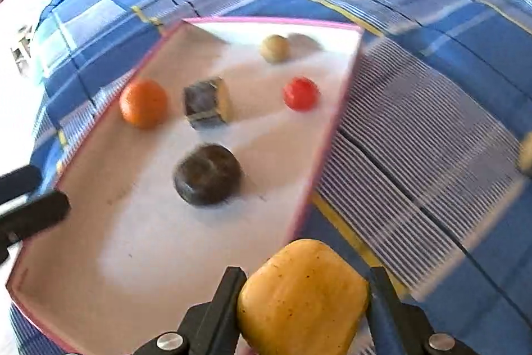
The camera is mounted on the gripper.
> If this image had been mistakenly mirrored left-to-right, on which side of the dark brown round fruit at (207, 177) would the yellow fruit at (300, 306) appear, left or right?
left
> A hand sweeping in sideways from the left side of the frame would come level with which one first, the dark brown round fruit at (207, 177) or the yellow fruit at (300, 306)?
the dark brown round fruit
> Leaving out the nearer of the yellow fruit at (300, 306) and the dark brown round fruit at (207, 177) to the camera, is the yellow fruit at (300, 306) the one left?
no
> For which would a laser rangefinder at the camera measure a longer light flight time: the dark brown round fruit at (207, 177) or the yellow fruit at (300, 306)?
the dark brown round fruit
